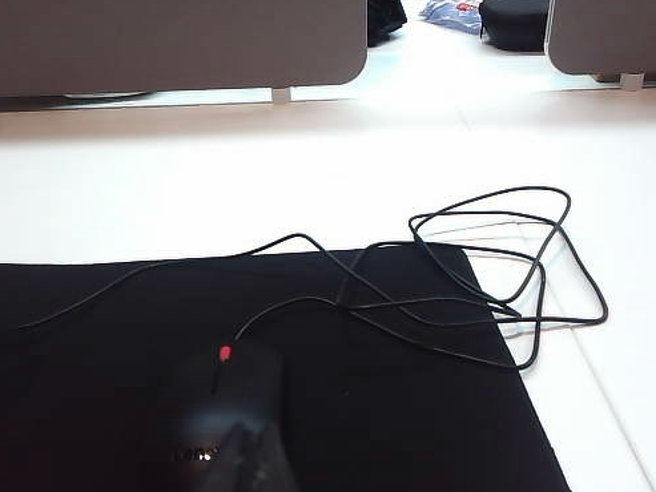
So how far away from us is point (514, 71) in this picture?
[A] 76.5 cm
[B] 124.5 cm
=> [A] 76.5 cm
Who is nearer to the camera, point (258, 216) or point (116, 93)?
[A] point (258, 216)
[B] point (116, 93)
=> [A] point (258, 216)
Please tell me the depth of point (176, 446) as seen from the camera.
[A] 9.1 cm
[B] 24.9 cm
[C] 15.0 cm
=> [B] 24.9 cm
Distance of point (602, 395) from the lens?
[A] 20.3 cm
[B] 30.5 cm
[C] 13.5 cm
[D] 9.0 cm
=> [B] 30.5 cm
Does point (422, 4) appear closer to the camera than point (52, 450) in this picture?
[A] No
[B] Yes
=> [A] No
